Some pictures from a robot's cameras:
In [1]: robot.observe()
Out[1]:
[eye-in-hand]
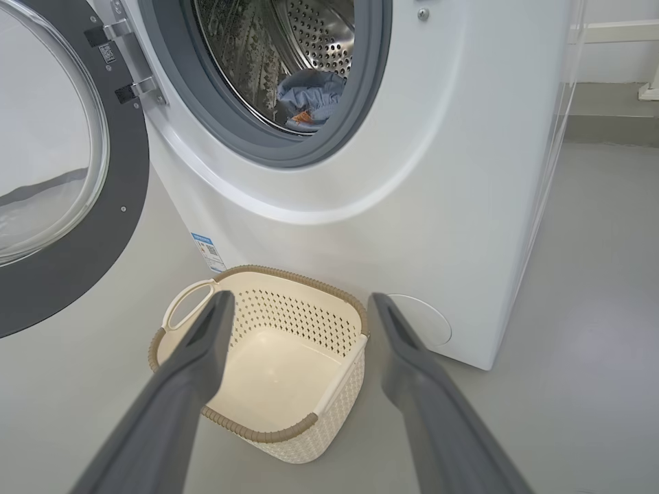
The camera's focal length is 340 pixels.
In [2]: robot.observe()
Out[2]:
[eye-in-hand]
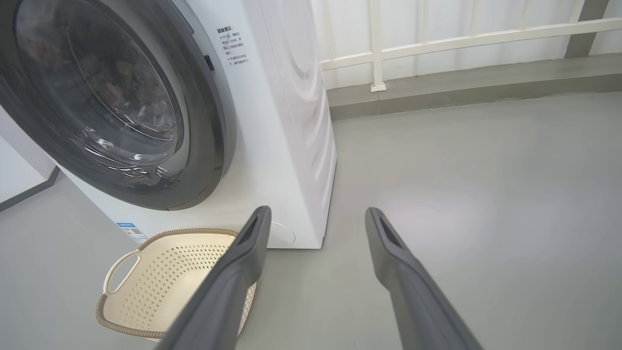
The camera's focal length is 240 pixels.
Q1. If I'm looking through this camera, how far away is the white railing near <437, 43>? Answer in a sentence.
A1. I'd say 94.8 centimetres.

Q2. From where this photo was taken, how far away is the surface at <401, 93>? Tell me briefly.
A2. 103.3 centimetres, roughly.

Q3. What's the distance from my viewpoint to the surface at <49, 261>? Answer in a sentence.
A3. It's 79.1 centimetres away.

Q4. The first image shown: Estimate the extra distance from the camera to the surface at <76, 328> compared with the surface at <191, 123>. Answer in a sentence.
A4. It's 22.5 centimetres farther away.

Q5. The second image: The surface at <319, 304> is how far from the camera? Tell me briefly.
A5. Close to 47.0 centimetres.

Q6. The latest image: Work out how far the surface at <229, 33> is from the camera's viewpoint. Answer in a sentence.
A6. The camera is 29.4 centimetres from the surface at <229, 33>.

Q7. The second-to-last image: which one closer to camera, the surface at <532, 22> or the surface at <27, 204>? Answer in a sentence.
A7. The surface at <532, 22> sits closer.

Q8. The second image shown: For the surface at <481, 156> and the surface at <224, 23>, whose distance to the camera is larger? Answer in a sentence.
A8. It's the surface at <481, 156>.

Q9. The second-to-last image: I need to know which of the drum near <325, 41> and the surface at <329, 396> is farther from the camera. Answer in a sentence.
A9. The more distant is the drum near <325, 41>.

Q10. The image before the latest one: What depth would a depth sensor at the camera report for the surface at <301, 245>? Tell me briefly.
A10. Close to 48.6 centimetres.

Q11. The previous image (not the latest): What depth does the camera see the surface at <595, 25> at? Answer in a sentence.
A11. It's roughly 77.7 centimetres from the lens.

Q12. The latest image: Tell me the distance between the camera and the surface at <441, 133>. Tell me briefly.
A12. Roughly 85.4 centimetres.

